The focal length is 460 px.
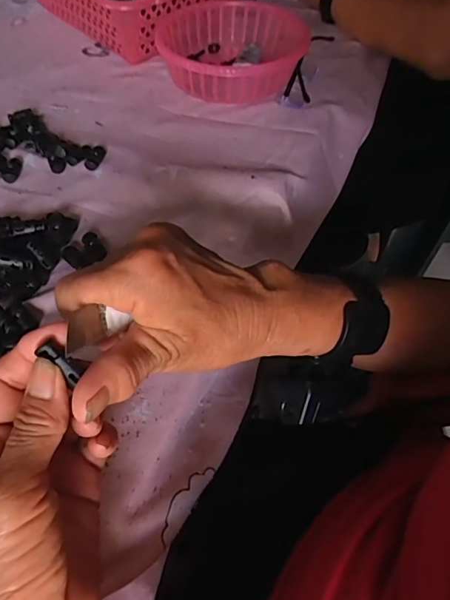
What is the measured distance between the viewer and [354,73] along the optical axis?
0.61 m

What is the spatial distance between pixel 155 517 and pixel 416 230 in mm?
555

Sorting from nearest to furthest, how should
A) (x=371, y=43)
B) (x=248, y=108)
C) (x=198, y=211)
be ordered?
(x=198, y=211), (x=248, y=108), (x=371, y=43)

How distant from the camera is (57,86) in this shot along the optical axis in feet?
1.81

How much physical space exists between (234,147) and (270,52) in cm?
20.3

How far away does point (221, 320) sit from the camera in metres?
0.24

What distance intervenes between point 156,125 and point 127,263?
0.34m

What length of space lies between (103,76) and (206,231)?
0.954ft

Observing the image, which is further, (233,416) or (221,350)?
(233,416)

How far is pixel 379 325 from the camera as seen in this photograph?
291mm

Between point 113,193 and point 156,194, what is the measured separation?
0.04 meters

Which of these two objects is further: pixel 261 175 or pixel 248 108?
pixel 248 108

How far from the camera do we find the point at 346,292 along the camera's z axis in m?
0.29

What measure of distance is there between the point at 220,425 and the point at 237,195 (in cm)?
21.0

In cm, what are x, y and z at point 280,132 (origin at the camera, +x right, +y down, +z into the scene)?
(5.5, -17.2, 50.8)

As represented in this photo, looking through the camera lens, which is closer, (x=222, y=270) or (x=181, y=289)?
(x=181, y=289)

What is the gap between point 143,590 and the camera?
0.27 metres

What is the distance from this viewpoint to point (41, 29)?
2.139 ft

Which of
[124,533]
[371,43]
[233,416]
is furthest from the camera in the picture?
[371,43]

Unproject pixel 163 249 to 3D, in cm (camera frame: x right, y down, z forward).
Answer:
(-3.0, -2.3, 22.6)

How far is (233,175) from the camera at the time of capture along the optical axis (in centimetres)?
44.7

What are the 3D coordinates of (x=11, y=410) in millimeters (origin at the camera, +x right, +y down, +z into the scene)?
(-100, 52, 204)

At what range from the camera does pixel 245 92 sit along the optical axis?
520 mm
